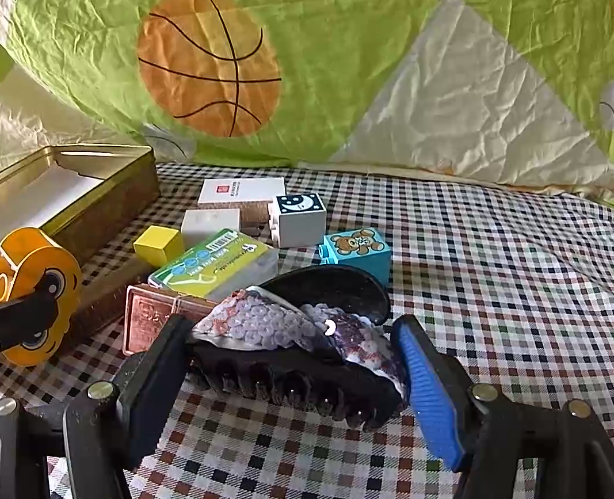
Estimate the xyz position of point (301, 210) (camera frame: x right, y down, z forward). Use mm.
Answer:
(-4, -29, 269)

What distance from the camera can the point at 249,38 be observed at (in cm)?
29.0

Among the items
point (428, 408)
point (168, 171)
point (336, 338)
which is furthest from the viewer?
point (168, 171)

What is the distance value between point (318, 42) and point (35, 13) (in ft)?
1.12

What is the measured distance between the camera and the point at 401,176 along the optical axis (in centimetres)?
38.3

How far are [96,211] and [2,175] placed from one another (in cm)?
19.8

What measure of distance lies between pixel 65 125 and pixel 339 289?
467 mm

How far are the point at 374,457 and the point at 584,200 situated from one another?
0.40 m

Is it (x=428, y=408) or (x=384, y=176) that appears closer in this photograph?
(x=428, y=408)

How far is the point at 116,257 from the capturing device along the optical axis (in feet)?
0.86

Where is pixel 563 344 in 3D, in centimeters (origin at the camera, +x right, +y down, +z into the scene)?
(17.9, 6.9, 19.3)

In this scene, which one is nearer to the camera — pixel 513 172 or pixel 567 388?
pixel 567 388

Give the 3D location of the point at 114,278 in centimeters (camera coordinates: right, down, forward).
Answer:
(-12.4, 2.1, 20.4)

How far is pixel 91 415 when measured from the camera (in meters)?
0.06

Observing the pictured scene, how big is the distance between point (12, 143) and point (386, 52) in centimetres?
53.4

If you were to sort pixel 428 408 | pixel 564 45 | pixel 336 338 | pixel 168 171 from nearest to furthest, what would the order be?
pixel 428 408
pixel 336 338
pixel 564 45
pixel 168 171

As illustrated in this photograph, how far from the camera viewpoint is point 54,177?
0.36m

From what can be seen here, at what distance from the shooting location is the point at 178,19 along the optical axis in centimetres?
27.8

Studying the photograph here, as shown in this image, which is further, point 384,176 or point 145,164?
point 384,176

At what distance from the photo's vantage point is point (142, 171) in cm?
31.2

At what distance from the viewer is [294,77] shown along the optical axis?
0.31 metres

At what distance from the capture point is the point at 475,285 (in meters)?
0.24

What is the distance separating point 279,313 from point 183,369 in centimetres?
3.5
